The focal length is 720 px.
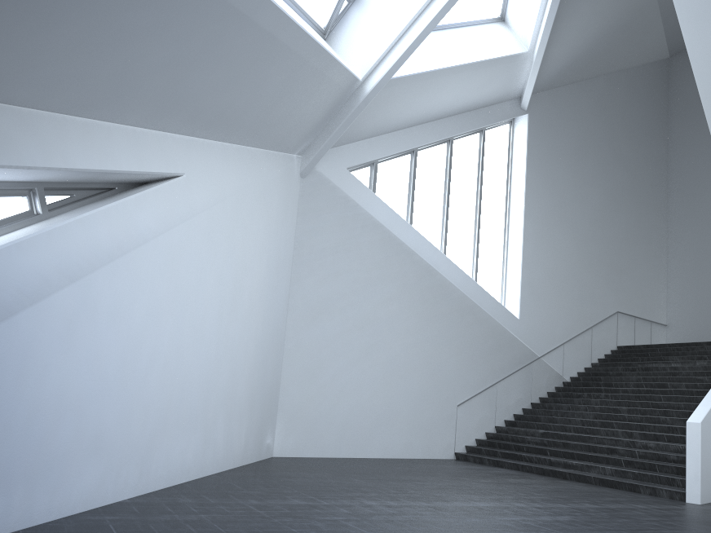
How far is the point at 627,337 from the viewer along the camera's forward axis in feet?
75.7

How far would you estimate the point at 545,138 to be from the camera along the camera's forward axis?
20.9 m

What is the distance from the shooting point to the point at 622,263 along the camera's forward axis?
915 inches

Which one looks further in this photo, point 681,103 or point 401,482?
point 681,103

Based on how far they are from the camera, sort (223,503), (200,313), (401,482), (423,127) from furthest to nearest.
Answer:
(423,127), (401,482), (200,313), (223,503)

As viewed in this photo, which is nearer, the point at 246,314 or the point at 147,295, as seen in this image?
the point at 147,295

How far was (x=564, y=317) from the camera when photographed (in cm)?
2077

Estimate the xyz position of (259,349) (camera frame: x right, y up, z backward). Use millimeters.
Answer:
(-1625, -1407, -12314)

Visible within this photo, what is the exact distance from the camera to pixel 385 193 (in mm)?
17242

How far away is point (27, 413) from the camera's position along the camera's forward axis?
548 cm

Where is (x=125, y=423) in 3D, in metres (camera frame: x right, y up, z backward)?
(-2.27, -1.55, -7.18)

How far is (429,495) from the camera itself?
9.58 metres

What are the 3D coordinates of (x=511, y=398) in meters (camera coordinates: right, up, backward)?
(4.10, -3.46, -18.81)

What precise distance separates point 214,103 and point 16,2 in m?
4.06

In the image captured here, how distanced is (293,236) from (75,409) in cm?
860

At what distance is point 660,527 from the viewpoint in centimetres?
812

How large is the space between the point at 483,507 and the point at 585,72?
1681 centimetres

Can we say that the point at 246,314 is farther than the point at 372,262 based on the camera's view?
No

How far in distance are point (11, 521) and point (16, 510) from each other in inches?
3.4

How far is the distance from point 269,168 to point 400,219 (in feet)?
16.4

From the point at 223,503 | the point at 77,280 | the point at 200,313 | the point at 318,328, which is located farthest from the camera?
the point at 318,328

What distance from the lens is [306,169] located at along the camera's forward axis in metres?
14.7

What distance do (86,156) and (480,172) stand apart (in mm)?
14266
